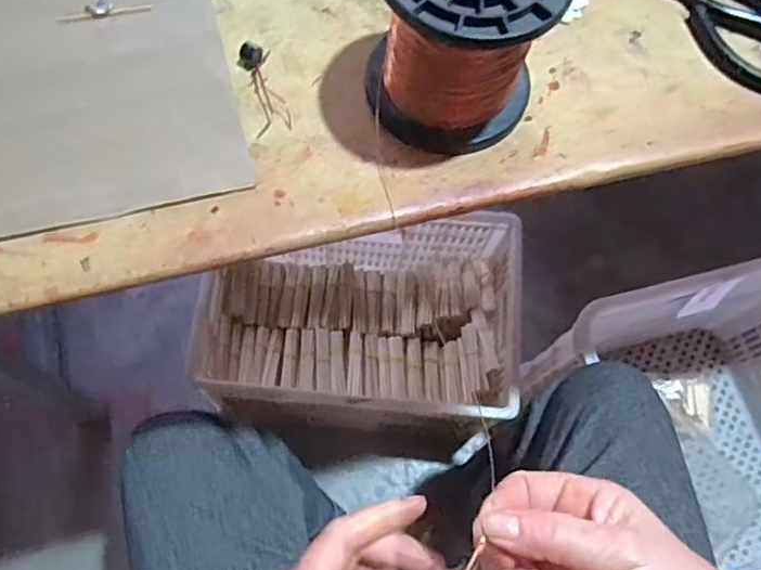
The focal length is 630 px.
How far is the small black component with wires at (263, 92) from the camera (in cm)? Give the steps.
Edges: (243, 41), (266, 132)
Actual size ≈ 5.5 cm
Size in pixels = sqrt((266 - 243)^2 + (132 - 41)^2) = 94 px
Depth = focal length * actual size / size in pixels = 630 * 5.5 / 94 = 36.9 cm
